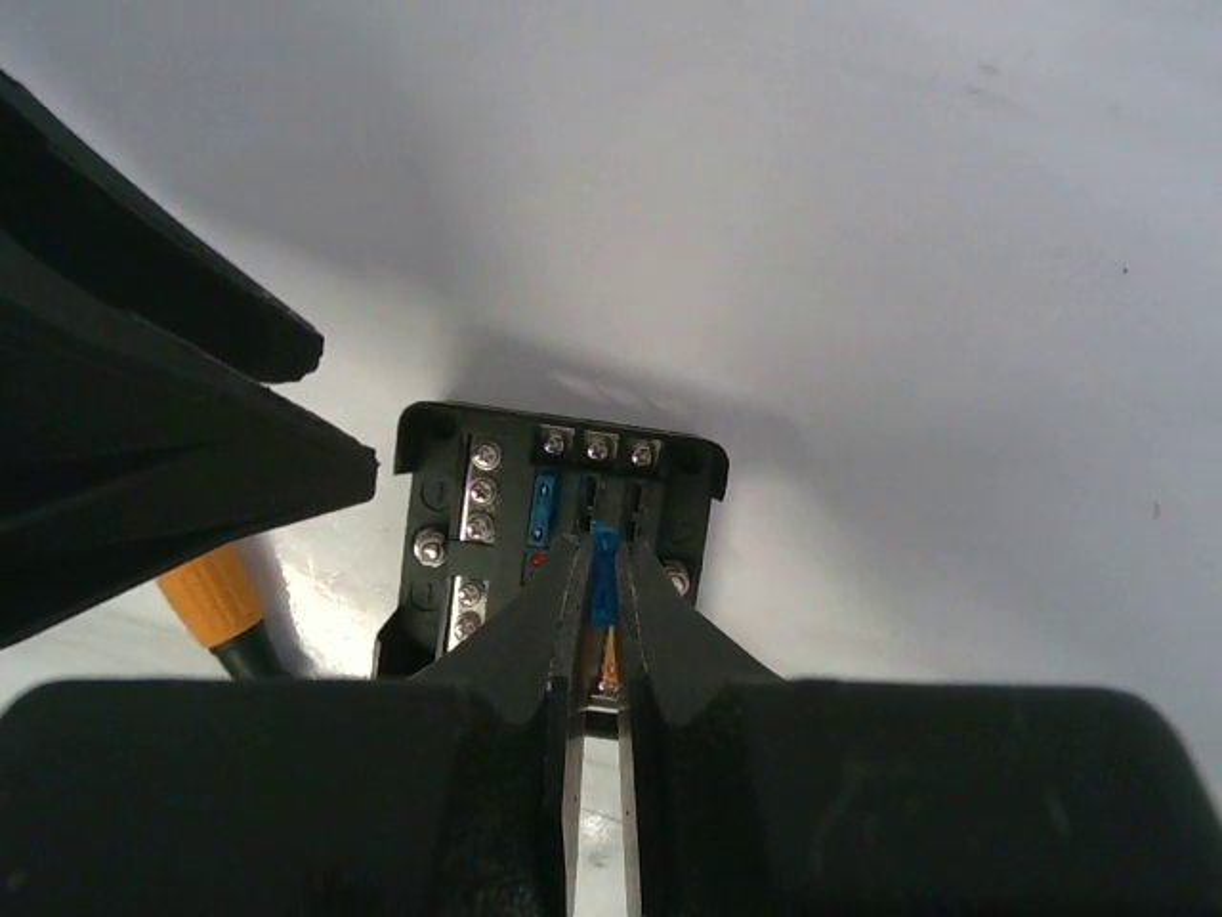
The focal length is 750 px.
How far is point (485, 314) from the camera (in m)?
0.228
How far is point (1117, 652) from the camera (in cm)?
23.8
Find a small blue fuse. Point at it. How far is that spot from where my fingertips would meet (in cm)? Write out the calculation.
Where the fingertips would meet: pixel (587, 554), depth ≈ 14.9 cm
Small blue fuse: pixel (602, 549), depth ≈ 14.5 cm
Forward = object depth − fingertip depth = 14.5 − 14.9 = -0.4 cm
Right of the fingertips ≈ 0.3 cm
Down from the fingertips ≈ -0.1 cm
Total distance = √(forward² + right² + down²) = √((-0.4)² + 0.3² + (-0.1)²) = 0.5 cm
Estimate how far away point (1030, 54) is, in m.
0.220
